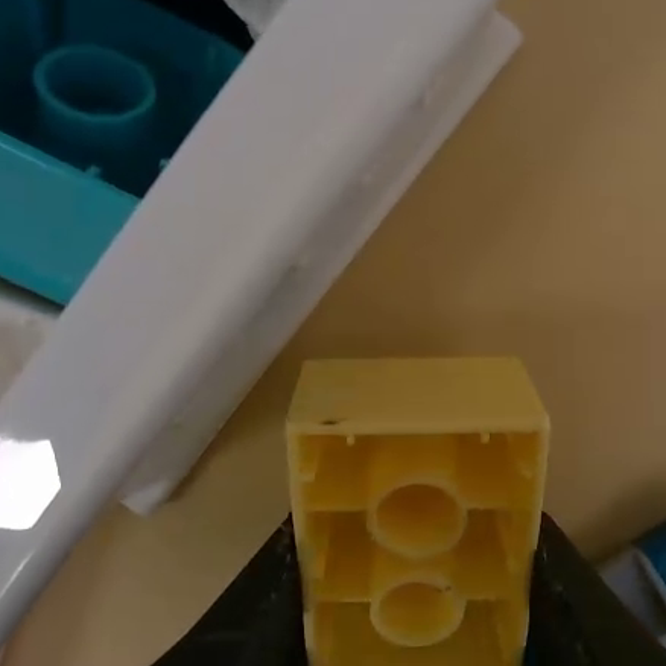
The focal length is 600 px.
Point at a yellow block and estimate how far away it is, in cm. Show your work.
Pixel: (418, 400)
Edges: (294, 526), (539, 526)
Size in the image = 539 − 294 = 245 px
True size ≈ 3.2 cm
Distance from the camera = focal length × true size ÷ size in the image = 600 × 3.2 ÷ 245 = 7.8 cm
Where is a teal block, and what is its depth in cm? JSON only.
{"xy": [34, 192], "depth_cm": 7.3}
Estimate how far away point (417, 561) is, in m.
0.080
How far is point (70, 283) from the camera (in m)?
0.075
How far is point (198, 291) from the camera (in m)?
0.063
